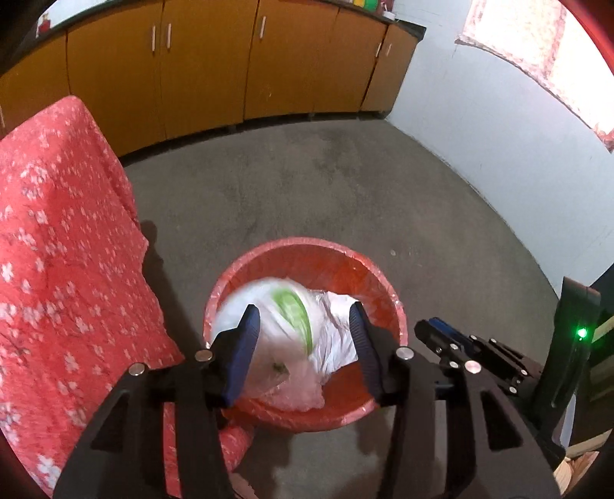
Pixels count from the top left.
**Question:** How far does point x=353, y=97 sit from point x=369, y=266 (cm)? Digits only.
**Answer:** 133.0

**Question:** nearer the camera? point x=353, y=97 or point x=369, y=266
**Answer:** point x=369, y=266

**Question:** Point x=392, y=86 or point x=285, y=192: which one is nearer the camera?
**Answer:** point x=285, y=192

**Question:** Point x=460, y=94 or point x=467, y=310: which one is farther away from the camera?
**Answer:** point x=460, y=94

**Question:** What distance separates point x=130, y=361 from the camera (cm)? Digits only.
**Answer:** 14.0

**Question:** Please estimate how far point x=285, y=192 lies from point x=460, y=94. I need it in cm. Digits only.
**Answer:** 133.1

